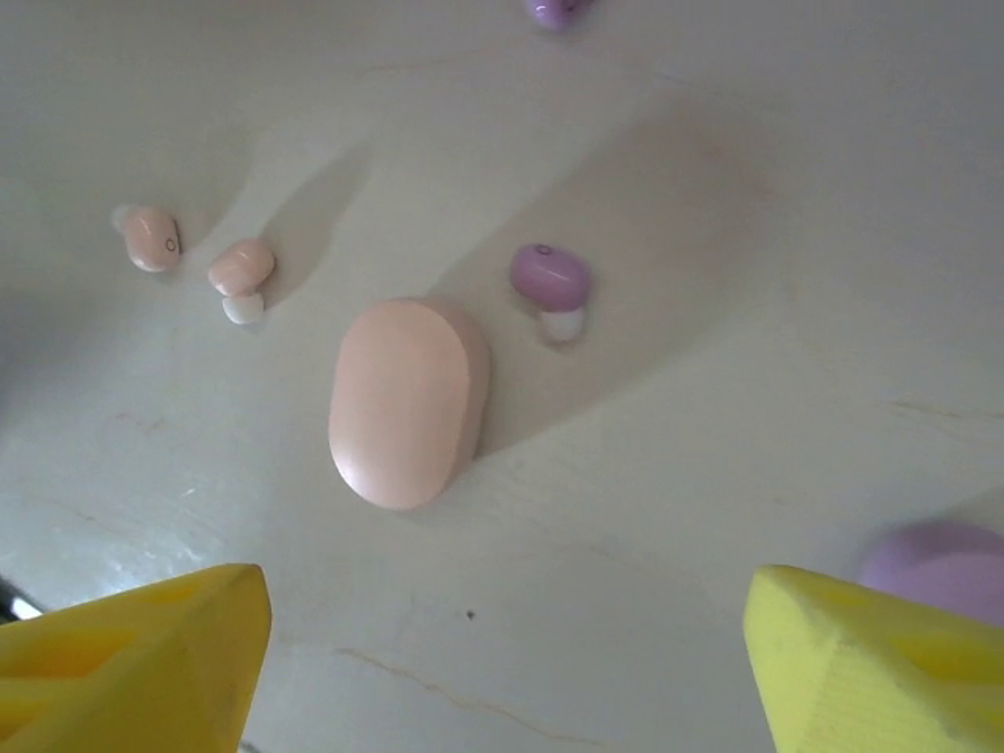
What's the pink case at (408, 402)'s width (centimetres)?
About 4.2 centimetres across.
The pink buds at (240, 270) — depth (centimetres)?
Around 19.0 centimetres.
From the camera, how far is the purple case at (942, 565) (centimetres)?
Looks like 13.9 centimetres.
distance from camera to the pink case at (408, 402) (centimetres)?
Looks like 16.5 centimetres.
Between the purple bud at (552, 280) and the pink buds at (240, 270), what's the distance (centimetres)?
Just about 9.9 centimetres.
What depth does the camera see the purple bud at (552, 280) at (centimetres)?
15.8 centimetres or so.
